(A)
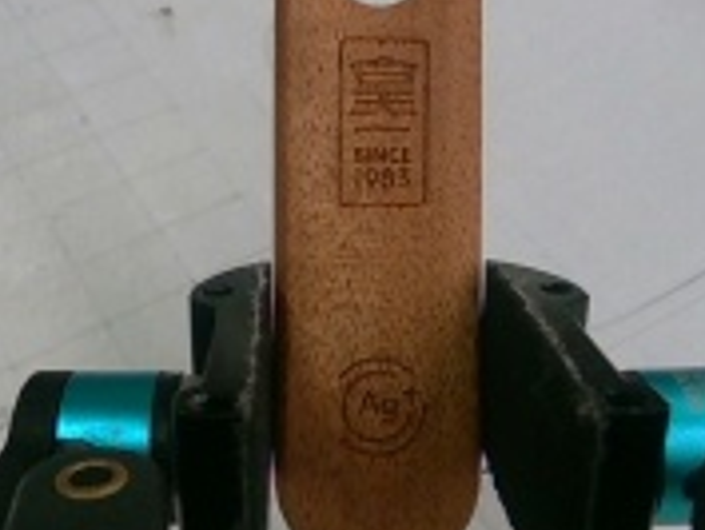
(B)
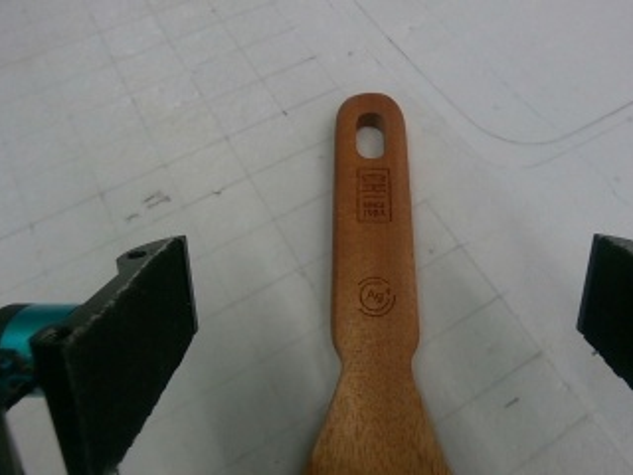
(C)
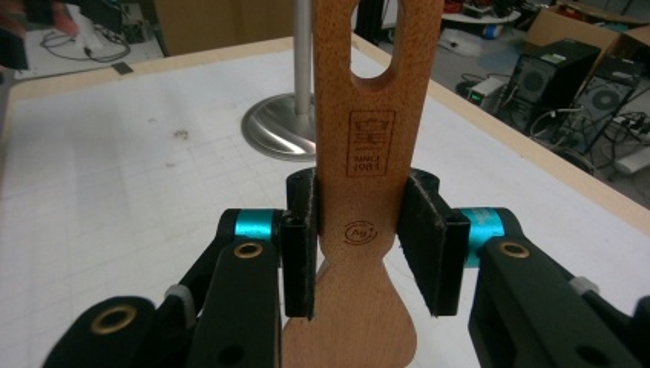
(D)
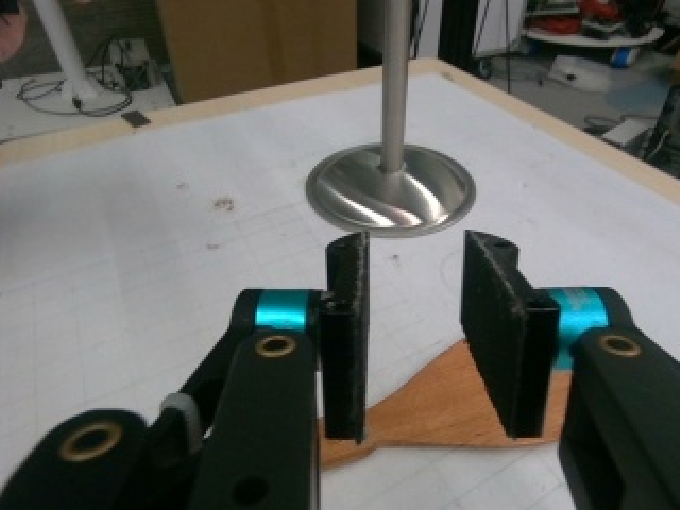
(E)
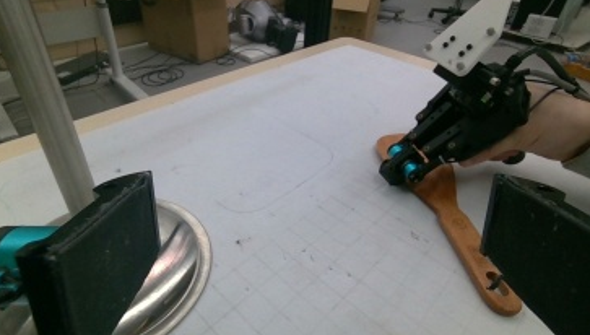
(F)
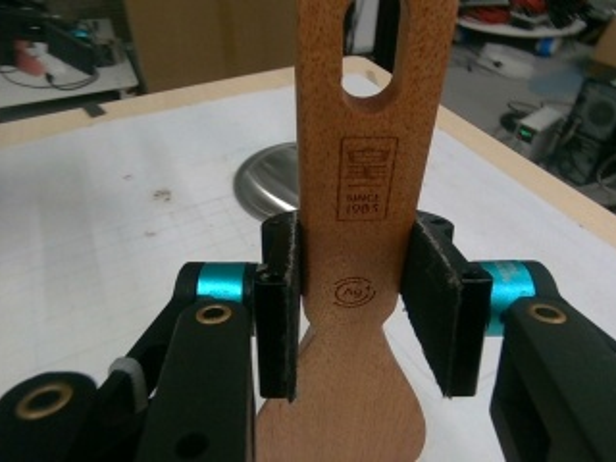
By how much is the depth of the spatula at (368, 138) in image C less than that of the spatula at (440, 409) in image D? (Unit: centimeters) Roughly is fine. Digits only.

14

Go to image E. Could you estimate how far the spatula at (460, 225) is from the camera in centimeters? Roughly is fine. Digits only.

30

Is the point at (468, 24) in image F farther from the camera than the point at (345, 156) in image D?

yes

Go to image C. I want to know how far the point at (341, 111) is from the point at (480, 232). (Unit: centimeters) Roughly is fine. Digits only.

4

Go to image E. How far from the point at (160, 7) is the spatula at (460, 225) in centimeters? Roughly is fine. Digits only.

226

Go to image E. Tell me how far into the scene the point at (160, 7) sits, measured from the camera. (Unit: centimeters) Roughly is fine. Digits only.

209

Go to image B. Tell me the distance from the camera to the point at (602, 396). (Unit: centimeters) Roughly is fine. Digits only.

11

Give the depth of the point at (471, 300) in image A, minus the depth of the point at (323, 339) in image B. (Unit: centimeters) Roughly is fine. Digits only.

-3

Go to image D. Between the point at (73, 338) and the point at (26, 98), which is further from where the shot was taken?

point at (26, 98)

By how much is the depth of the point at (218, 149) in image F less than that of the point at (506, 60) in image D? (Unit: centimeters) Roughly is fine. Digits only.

202

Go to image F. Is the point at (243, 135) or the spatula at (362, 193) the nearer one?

spatula at (362, 193)

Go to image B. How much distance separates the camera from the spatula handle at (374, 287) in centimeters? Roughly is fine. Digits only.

12

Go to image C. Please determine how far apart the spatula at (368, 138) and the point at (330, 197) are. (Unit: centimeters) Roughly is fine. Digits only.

2

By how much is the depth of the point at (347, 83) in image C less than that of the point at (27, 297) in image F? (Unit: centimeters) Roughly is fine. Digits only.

24

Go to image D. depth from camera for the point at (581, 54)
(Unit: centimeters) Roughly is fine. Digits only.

247

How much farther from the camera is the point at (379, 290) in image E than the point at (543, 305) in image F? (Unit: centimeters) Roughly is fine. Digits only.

18

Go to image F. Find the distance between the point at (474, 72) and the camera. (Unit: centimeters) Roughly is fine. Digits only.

227

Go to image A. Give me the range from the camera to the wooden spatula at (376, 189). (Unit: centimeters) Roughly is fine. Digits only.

10

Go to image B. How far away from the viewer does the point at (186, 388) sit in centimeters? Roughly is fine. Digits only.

12

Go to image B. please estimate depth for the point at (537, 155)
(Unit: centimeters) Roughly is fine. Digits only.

15

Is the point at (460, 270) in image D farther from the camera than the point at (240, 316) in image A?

yes

